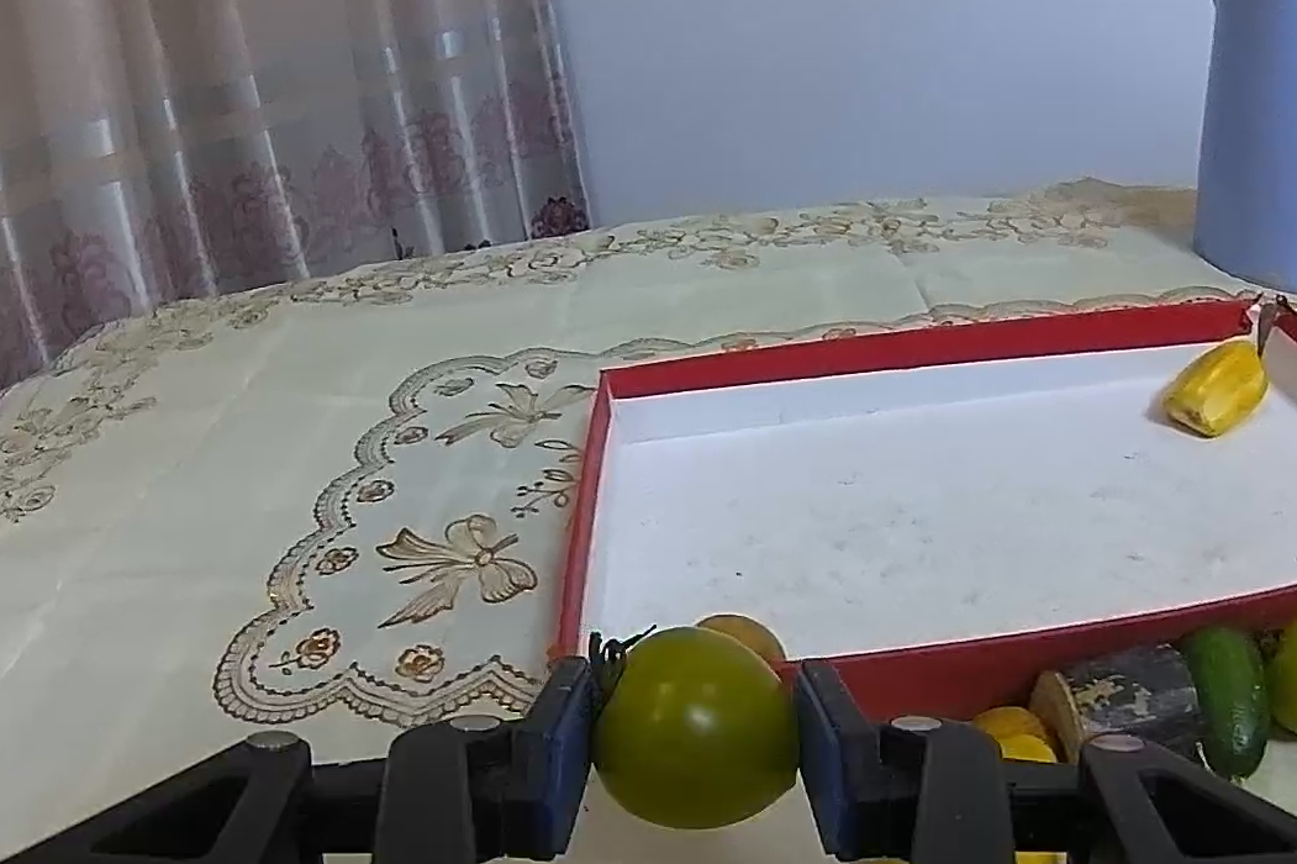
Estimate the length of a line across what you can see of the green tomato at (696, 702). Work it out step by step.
True span ≈ 3.1 cm
Opposite edges: (696, 628), (696, 828)
Span in the image = 828 − 628 = 200 px
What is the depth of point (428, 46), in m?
1.17
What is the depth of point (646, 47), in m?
1.29
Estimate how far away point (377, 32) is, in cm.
110.4
